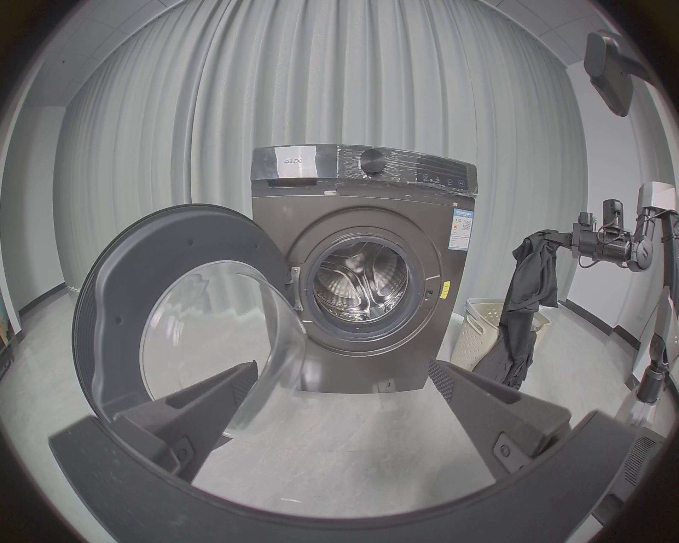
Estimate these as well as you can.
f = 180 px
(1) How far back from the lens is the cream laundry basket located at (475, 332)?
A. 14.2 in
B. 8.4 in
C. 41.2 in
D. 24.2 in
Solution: D
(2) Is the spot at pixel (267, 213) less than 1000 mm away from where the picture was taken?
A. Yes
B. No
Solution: A
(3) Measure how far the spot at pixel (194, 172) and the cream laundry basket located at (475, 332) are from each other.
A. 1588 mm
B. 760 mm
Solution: A
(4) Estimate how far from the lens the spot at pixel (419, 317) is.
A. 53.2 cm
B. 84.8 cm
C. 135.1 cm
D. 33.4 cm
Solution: A
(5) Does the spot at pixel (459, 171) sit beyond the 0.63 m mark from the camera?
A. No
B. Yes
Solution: A
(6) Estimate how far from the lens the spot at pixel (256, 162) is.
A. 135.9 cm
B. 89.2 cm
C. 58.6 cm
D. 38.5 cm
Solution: D
